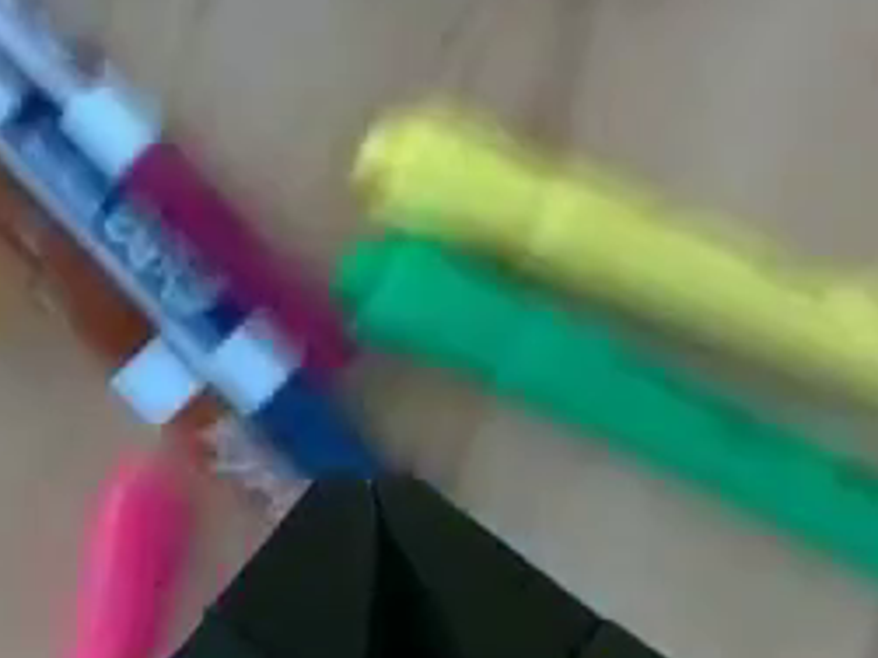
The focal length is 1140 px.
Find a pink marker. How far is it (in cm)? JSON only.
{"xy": [138, 540], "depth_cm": 18.1}
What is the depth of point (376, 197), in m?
0.185
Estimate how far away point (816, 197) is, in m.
0.198
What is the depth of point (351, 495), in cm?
10.0
